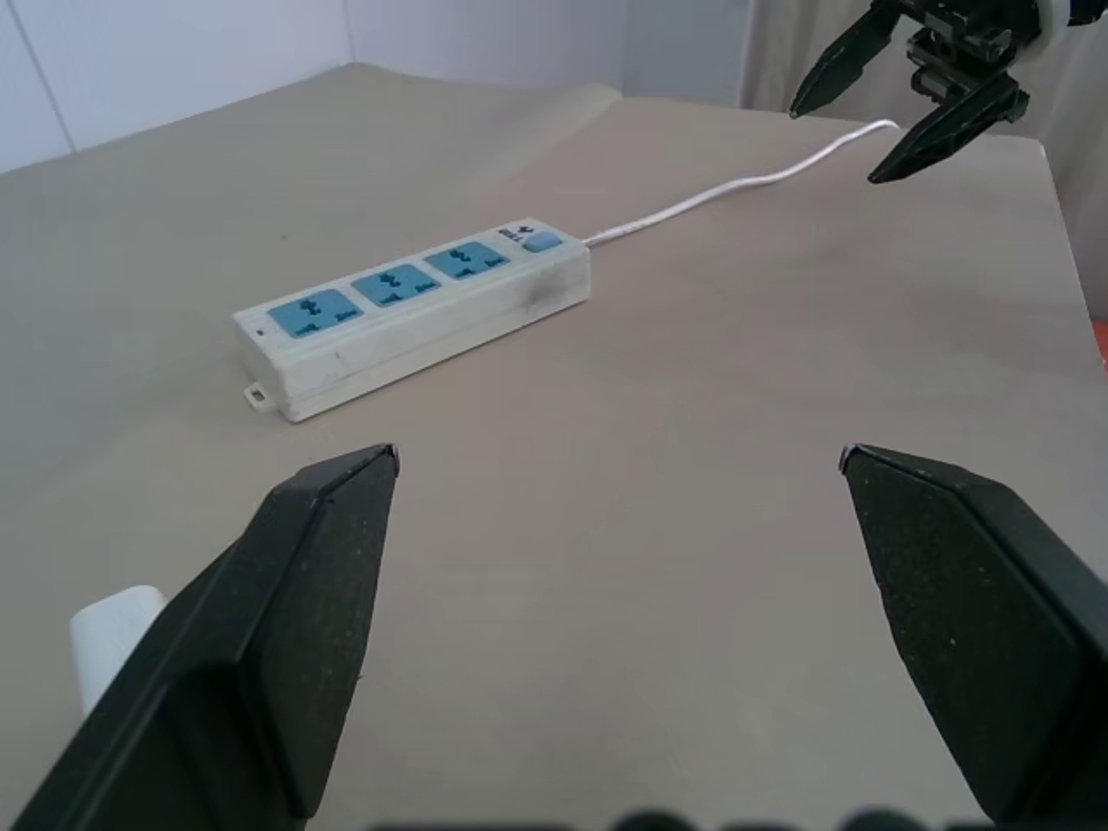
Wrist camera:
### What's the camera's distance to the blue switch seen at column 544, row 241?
36.1 cm

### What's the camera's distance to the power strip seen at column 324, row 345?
29.3 cm

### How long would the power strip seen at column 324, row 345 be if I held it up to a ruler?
17.8 cm

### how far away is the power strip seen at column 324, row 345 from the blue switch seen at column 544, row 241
13.1 cm

